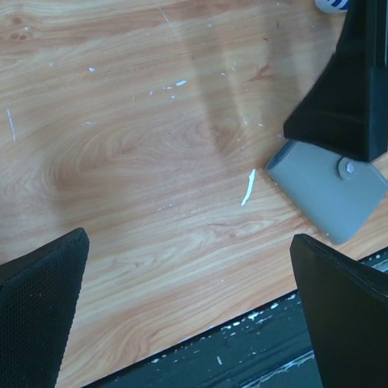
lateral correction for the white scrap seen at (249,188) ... right
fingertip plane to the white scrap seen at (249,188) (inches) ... 5.0
